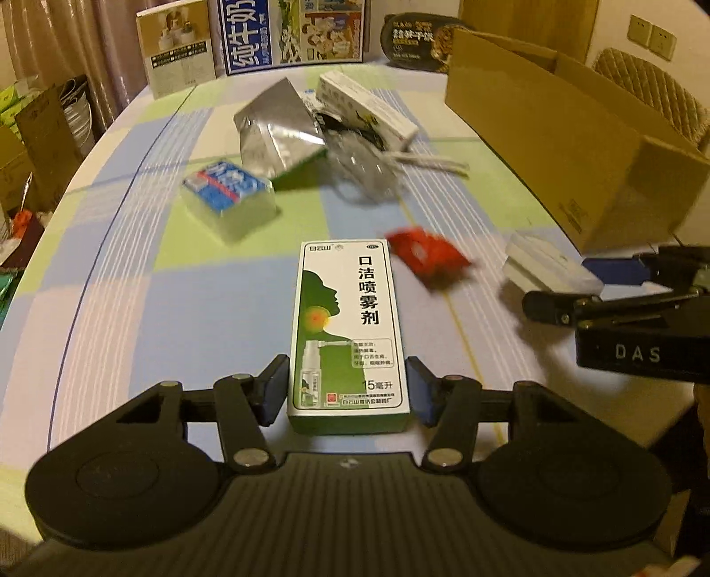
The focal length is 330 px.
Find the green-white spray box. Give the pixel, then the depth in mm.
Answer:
[349,333], 161 mm

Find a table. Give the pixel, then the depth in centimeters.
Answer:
(132, 283), 22.5 centimeters

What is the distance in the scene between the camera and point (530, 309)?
6.81 inches

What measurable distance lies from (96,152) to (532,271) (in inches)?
22.43

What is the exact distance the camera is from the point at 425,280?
0.23 metres

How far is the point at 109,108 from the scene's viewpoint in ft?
3.60

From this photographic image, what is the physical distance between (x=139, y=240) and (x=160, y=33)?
45.5 cm

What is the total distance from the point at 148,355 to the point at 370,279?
0.15m

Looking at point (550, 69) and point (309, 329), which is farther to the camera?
point (550, 69)

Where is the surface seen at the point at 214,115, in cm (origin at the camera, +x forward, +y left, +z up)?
(41.7, 20.1, 24.7)

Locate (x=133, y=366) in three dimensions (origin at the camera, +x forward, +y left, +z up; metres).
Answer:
(0.181, 0.143, -0.056)

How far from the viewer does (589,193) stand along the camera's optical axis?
0.23 meters

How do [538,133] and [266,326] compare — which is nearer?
[266,326]

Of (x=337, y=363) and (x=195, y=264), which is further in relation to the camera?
(x=195, y=264)

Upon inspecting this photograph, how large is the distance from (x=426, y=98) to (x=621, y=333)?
48.3cm

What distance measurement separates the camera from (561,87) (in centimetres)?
21.7

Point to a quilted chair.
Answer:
(652, 88)

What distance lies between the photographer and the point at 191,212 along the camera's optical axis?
0.909 ft

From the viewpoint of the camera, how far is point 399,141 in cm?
31.7

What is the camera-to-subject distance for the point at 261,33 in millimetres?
482
